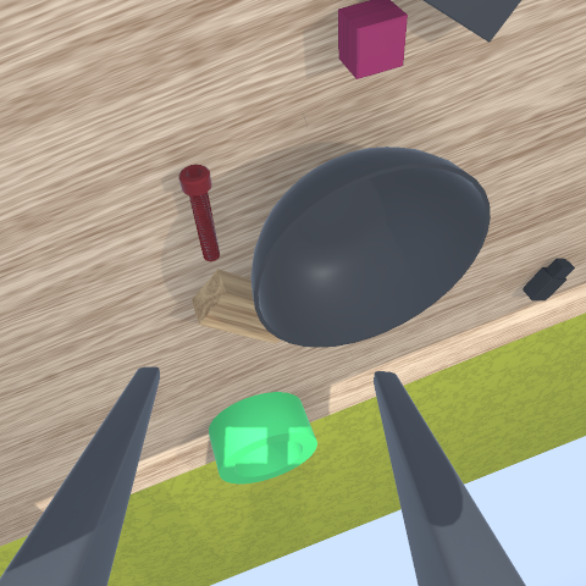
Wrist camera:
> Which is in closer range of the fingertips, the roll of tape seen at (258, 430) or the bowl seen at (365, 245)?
bowl
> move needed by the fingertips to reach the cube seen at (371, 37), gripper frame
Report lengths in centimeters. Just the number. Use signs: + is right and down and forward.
(5.0, -9.1, 15.5)
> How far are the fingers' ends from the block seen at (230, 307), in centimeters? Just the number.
22.1
